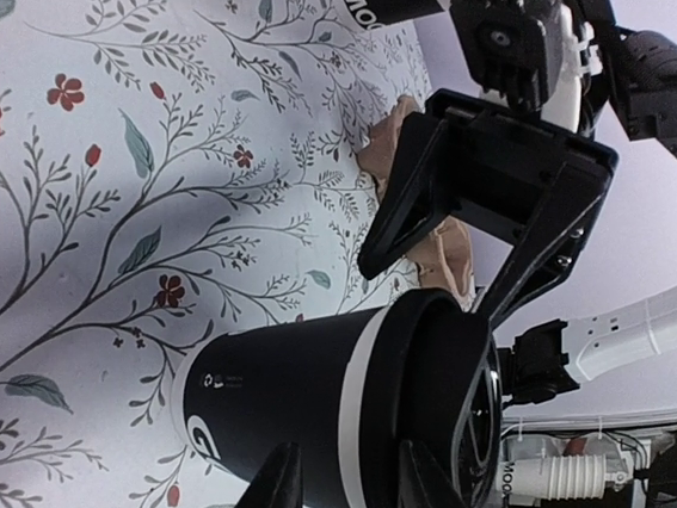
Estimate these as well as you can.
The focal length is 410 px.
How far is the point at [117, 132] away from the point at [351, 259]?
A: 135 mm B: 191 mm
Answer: B
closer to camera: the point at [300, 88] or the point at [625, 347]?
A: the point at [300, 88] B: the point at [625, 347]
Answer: A
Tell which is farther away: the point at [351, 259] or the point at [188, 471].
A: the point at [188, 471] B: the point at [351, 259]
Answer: B
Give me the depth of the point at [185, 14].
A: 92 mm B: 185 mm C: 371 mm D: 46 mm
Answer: B
